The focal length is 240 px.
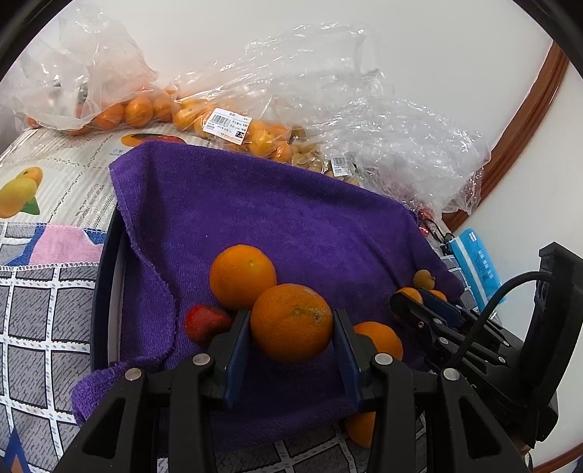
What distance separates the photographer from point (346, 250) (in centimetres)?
23.0

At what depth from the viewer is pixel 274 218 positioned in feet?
0.695

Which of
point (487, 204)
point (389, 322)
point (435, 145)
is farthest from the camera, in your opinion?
point (487, 204)

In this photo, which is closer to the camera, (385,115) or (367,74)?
(385,115)

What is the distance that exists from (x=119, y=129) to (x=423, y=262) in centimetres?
41.4

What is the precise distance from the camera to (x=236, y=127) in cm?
25.9

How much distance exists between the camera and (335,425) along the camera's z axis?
0.363 feet

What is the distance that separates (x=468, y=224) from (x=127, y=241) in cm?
76.5

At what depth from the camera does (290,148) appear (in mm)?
296

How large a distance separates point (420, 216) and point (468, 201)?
0.179 m

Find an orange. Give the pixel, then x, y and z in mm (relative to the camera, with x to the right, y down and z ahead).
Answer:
[291,323], at (0, 37, 96)

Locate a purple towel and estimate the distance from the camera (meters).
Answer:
[281, 222], 0.211 meters

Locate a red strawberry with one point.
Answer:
(204,324)

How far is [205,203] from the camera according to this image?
18.4 cm

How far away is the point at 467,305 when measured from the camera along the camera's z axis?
28.1 cm

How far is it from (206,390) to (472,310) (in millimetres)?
233

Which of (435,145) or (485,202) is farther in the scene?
(485,202)

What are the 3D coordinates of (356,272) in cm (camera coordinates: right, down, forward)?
(6.2, 3.4, 21.4)

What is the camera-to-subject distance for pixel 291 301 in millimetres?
102

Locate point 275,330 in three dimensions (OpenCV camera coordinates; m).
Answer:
(-0.007, 0.041, 0.096)
